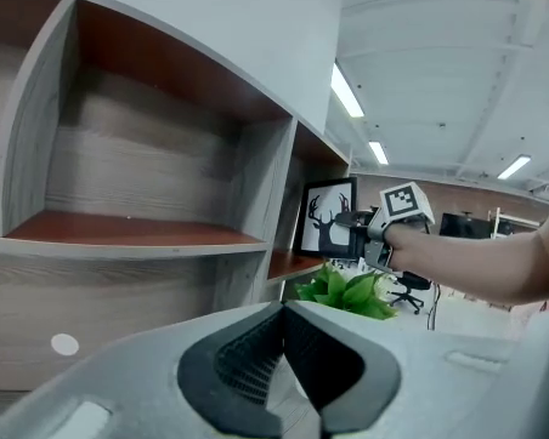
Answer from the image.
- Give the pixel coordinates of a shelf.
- (119, 232)
